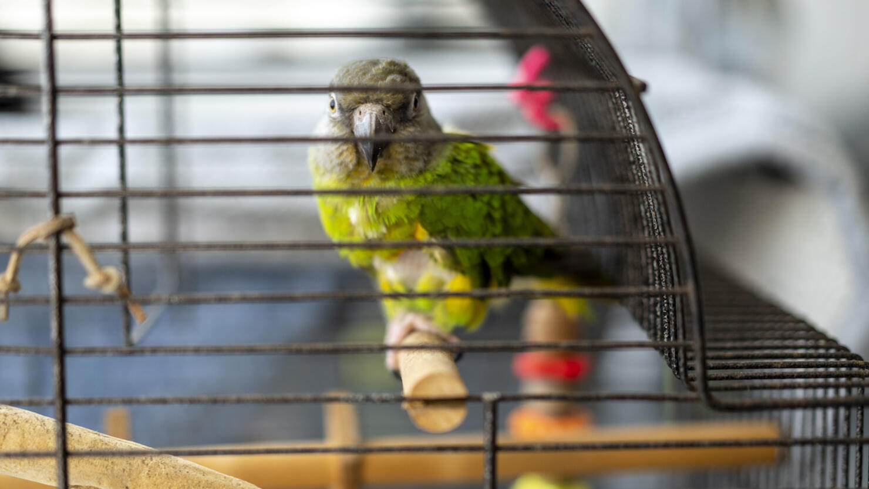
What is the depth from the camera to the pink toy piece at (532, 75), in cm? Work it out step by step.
Opposite edges: (535, 45), (547, 131)
True span across the line of sight ~ 5.5 cm
Span in the image = sqrt((547 - 535)**2 + (131 - 45)**2) = 87 px
Focal length ~ 1800 px
Depth = focal length * true span / span in the image = 1800 * 5.5 / 87 = 113.8 cm
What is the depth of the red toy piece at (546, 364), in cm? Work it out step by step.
Opposite edges: (512, 364), (590, 367)
True span across the line of sight ~ 6.1 cm
Span in the image = sqrt((590 - 512)**2 + (367 - 364)**2) = 78 px
Depth = focal length * true span / span in the image = 1800 * 6.1 / 78 = 140.8 cm
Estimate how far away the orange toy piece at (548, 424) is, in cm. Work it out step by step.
Opposite edges: (507, 422), (591, 422)
True span across the line of sight ~ 6.8 cm
Span in the image = 591 - 507 = 84 px
Depth = focal length * true span / span in the image = 1800 * 6.8 / 84 = 145.7 cm
